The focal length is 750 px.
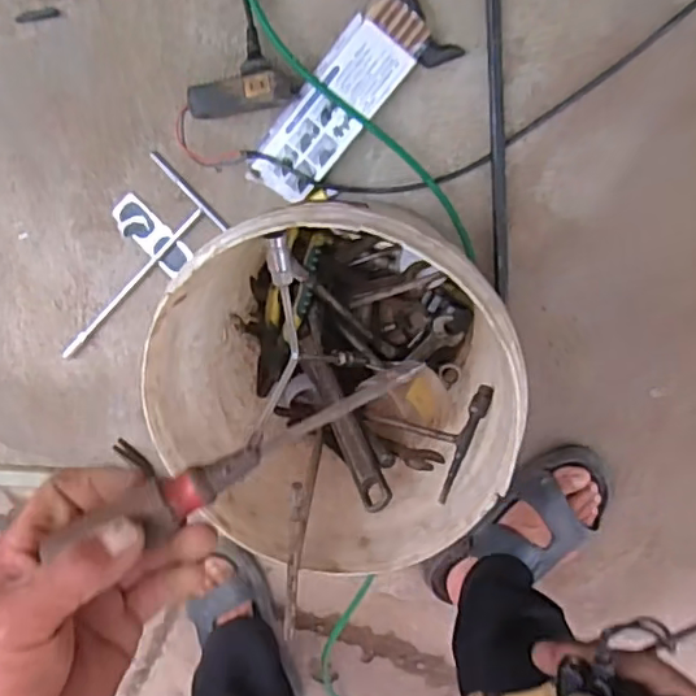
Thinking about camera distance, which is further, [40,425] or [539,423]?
[40,425]

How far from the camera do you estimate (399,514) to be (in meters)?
0.713

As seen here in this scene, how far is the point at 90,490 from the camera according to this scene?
1.170ft

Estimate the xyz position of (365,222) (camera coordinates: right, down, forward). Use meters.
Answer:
(0.013, -0.096, 0.576)

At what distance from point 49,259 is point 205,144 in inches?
10.41

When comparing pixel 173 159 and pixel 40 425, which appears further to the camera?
pixel 40 425

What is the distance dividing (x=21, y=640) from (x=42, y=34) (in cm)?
83.6

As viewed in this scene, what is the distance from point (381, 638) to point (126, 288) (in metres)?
0.632

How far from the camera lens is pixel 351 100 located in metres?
0.874

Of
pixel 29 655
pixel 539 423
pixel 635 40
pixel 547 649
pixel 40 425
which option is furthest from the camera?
pixel 40 425

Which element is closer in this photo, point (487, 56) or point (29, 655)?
point (29, 655)

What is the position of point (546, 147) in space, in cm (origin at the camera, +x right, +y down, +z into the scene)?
(22.9, -23.3, 89.1)

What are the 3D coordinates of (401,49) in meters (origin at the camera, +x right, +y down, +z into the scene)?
(0.060, -0.339, 0.860)

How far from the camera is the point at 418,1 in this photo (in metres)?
0.870

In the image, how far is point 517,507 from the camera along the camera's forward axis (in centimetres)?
97.1

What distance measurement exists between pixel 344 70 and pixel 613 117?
12.19 inches

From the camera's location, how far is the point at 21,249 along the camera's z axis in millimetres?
974

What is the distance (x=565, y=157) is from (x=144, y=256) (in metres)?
0.531

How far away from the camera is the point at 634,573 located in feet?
3.405

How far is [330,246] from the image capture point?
0.885m

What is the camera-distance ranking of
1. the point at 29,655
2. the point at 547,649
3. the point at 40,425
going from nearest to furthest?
the point at 29,655 → the point at 547,649 → the point at 40,425

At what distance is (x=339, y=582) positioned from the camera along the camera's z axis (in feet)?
3.627

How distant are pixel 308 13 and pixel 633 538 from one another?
31.00 inches
